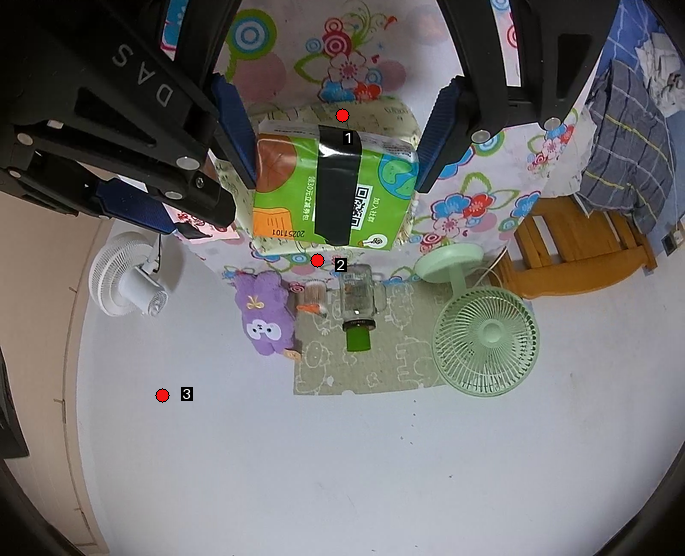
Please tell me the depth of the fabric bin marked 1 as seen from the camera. 22.2 centimetres
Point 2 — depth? 56.8 centimetres
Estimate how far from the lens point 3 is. 62.5 centimetres
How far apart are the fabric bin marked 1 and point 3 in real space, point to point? 91.6 centimetres
